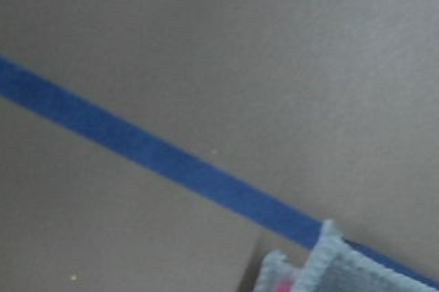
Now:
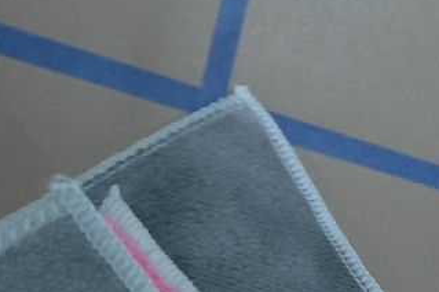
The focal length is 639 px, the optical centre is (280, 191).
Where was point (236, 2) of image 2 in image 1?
out of view
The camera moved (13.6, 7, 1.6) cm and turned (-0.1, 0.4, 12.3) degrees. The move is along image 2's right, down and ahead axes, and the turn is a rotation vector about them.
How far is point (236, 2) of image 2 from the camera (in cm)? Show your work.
In image 1: out of view, so can't triangulate
Depth ≈ 24.3 cm
